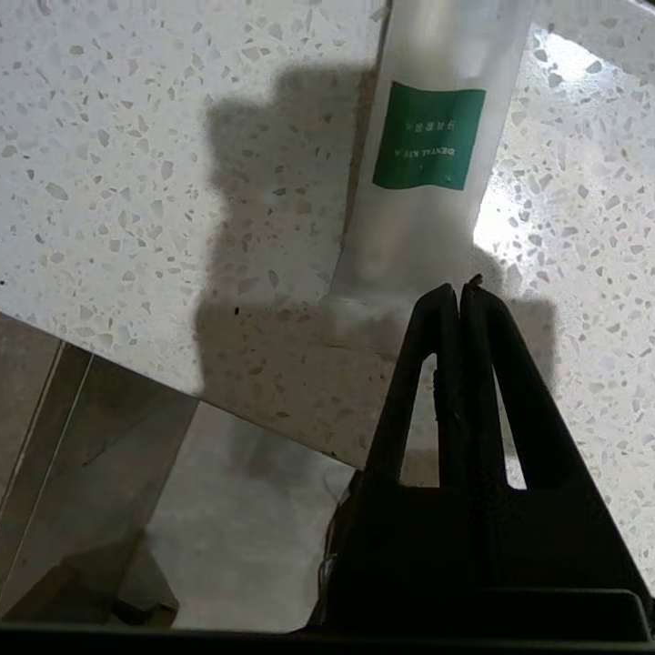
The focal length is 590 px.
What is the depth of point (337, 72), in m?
0.179
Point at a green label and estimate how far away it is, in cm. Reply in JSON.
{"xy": [430, 136], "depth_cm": 15.7}
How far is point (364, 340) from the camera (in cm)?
19.6
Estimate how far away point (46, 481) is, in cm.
54.1
